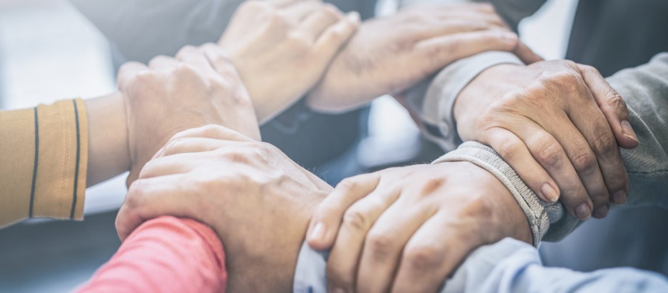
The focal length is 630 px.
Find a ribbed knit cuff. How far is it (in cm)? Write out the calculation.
Position in the image: (507, 180)
Opposite edges: (462, 144), (549, 225)
Size in the image = sqrt((549 - 462)^2 + (225 - 144)^2) = 119 px
Physical size: about 8.0 cm
Distance = focal length * physical size / size in the image = 630 * 8.0 / 119 = 42.4 cm
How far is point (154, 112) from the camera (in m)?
0.496
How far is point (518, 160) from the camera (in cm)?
43.1
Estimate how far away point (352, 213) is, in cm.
37.1
